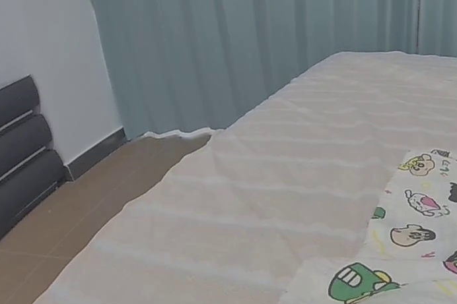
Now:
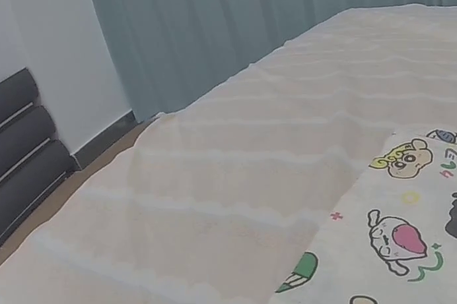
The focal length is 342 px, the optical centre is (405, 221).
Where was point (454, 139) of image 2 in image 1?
[447, 154]
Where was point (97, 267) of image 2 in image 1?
[224, 219]
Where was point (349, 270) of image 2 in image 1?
[402, 214]
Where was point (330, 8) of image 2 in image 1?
[320, 49]
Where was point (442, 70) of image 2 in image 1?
[430, 112]
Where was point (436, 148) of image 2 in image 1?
[436, 159]
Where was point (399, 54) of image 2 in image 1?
[396, 97]
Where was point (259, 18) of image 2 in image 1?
[255, 52]
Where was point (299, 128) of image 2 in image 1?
[341, 145]
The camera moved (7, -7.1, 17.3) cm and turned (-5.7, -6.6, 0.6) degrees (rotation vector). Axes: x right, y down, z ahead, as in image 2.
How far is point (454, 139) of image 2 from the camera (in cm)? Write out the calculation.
In image 1: (447, 154)
Lens distortion: small
With the camera's turn undone = (447, 154) rotated by (5.7, 6.6, -0.6) degrees = (488, 115)
Disparity in x = 488 - 454 = 34 px
Pixels from centre = 488 - 405 = 83 px
Depth = (focal length · move right - pixels from centre · move ahead) / disparity = (342 · 7 - 83 · 17.3) / 34 = (2394 - 1435.9) / 34 = 958.1 / 34 = 28.2 cm
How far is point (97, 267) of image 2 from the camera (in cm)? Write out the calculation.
In image 1: (224, 219)
Lens distortion: too large to triangulate
Depth ≈ 20.1 cm
